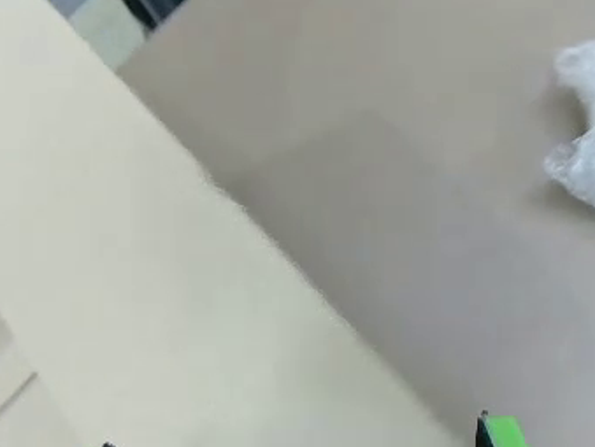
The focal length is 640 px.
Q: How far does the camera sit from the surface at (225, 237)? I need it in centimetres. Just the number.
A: 23
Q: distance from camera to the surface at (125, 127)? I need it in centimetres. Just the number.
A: 25
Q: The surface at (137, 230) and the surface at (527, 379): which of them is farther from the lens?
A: surface at (527, 379)
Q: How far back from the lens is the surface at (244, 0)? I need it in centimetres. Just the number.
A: 39
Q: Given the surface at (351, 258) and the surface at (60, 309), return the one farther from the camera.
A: surface at (351, 258)
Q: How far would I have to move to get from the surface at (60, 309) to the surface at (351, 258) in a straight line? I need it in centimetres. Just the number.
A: 15
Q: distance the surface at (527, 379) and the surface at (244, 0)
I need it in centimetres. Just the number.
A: 28
